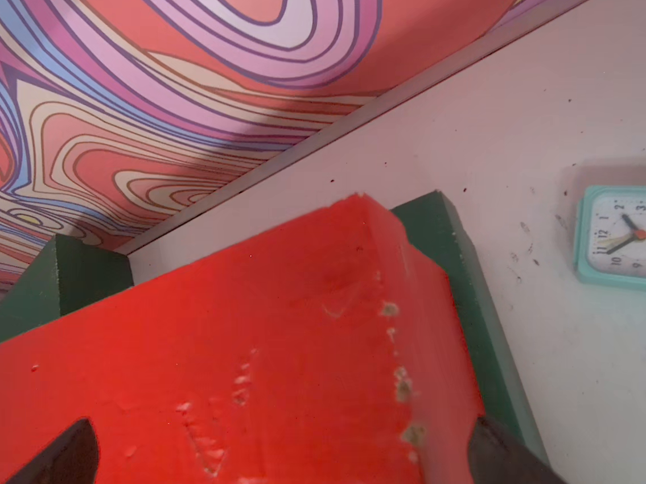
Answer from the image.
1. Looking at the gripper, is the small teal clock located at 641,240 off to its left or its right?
right
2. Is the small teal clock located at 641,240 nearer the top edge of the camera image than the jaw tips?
yes
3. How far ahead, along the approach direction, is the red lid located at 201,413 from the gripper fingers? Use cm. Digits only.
2.9
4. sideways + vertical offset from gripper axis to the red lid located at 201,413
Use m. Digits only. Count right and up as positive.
(-0.030, -0.028)
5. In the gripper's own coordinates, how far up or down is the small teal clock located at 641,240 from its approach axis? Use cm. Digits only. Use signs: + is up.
-3.0
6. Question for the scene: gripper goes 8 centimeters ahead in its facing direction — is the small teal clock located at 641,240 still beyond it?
yes
